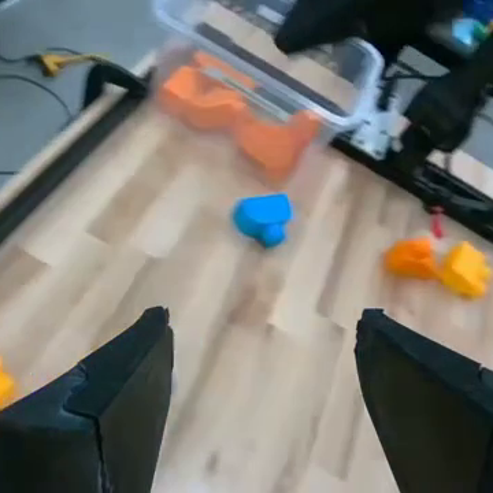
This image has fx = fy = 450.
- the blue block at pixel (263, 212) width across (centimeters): 6.7
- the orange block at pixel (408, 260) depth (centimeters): 55.9
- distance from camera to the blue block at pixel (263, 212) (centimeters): 52.0
